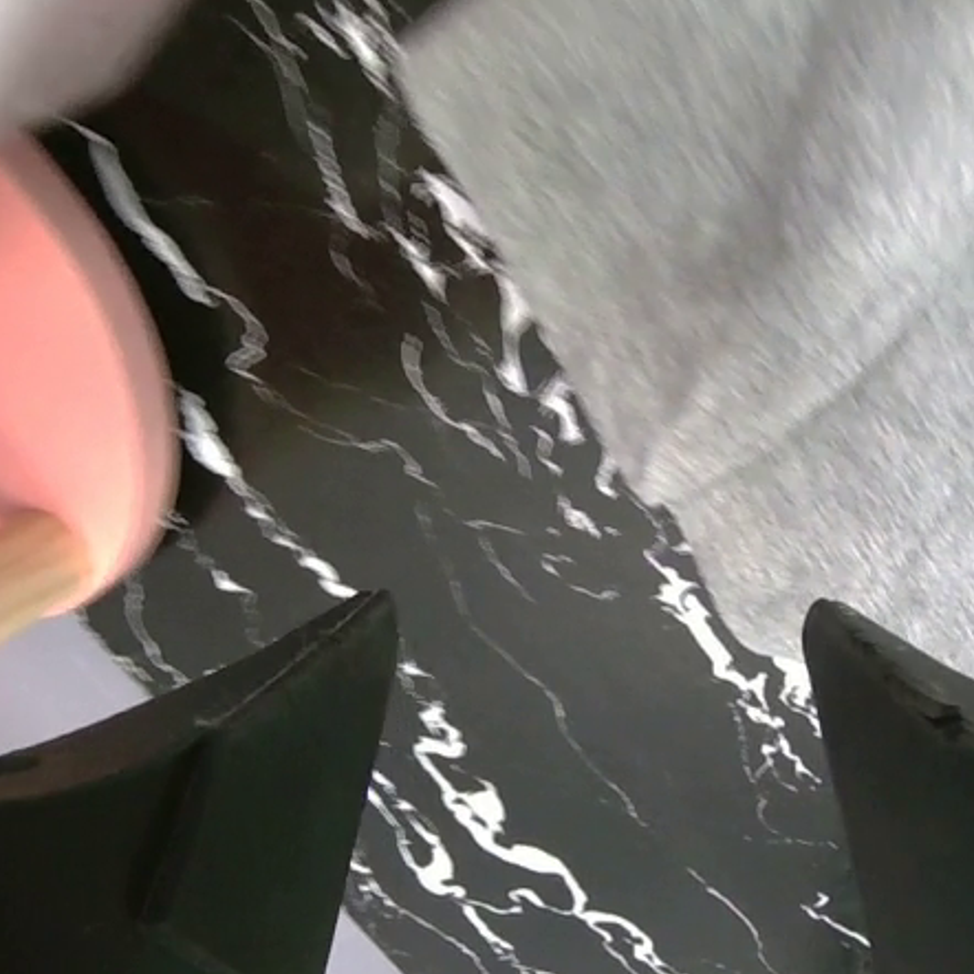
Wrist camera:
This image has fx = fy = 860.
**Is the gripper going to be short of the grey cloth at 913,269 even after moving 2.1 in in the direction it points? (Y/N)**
Y.

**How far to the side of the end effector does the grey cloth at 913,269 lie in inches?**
Right by 2.7 in.

